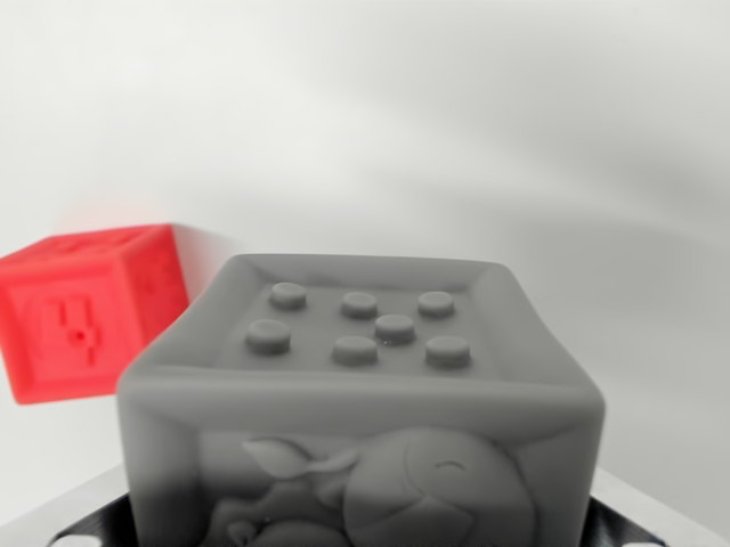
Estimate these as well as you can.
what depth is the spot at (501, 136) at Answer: 0.242 m
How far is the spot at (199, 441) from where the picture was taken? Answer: 0.070 m
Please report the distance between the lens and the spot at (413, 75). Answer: 0.235 m
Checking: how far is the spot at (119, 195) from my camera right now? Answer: 0.248 m
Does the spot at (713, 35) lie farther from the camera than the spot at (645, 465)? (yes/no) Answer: no
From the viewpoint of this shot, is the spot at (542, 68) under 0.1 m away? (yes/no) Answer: no
